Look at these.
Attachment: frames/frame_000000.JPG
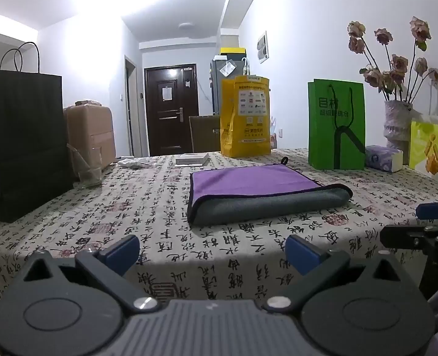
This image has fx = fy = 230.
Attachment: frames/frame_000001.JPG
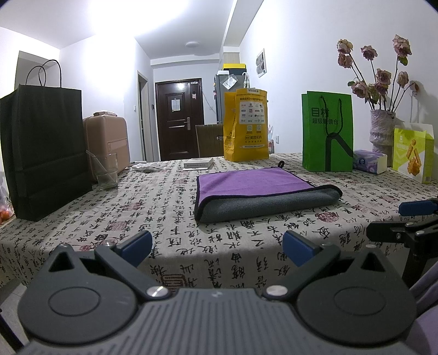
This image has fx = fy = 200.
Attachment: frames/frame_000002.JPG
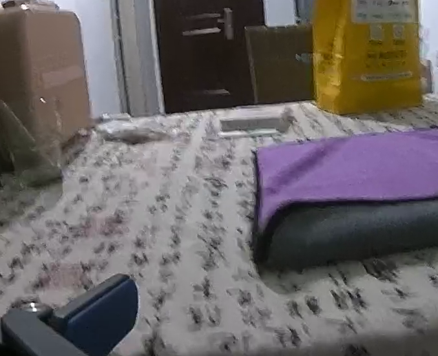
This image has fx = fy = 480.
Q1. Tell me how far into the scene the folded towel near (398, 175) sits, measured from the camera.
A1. 1.5 feet

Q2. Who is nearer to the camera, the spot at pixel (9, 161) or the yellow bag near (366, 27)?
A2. The spot at pixel (9, 161)

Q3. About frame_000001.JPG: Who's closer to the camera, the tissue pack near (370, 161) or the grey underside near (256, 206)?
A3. The grey underside

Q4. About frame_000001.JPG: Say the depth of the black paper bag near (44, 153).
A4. 1.2 feet

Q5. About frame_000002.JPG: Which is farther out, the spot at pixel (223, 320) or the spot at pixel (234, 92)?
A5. The spot at pixel (234, 92)

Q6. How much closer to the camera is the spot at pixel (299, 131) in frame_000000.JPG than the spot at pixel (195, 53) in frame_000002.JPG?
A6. 10.0 feet

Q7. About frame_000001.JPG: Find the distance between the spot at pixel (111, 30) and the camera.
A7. 7.6 feet

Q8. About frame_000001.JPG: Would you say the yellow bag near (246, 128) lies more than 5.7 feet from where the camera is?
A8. No

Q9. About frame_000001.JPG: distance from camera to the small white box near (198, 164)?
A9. 2.5 feet

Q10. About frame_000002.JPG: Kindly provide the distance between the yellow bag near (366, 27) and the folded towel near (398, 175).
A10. 1.3 feet

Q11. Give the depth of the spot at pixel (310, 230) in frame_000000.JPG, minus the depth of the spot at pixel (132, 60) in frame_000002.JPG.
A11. -13.2 feet

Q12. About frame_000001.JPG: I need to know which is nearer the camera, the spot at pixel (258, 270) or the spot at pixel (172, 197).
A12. The spot at pixel (258, 270)

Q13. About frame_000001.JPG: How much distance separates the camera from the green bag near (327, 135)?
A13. 1.9 feet

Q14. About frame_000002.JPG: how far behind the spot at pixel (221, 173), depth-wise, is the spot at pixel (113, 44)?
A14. 10.3 feet

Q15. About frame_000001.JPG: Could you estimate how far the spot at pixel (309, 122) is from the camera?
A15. 2.0 feet

